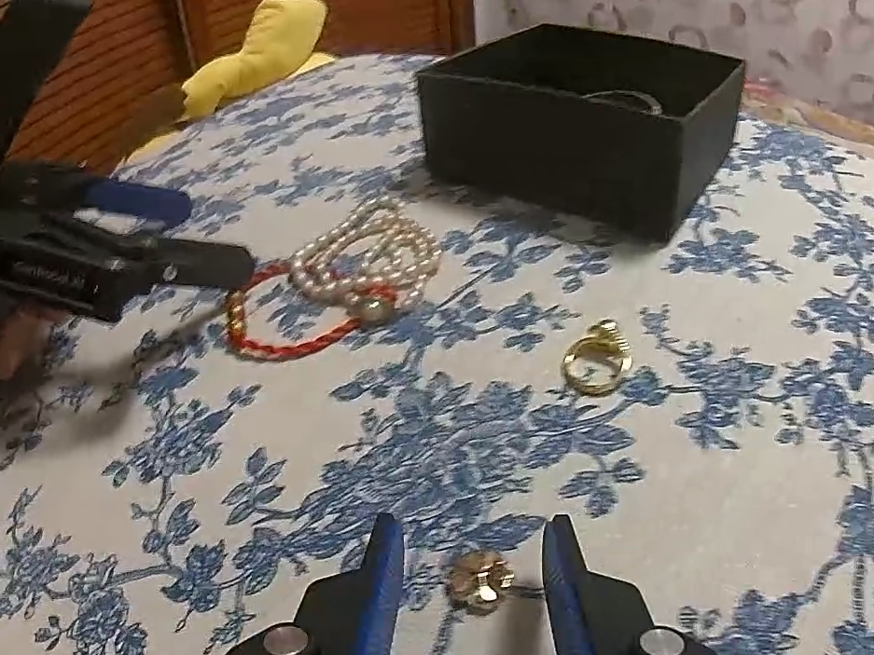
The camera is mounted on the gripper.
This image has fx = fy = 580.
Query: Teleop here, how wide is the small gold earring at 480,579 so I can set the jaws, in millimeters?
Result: About 16 millimeters across.
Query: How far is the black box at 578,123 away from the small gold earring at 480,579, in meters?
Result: It comes to 0.173 meters.
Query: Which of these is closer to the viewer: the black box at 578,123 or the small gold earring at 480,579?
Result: Looks like the small gold earring.
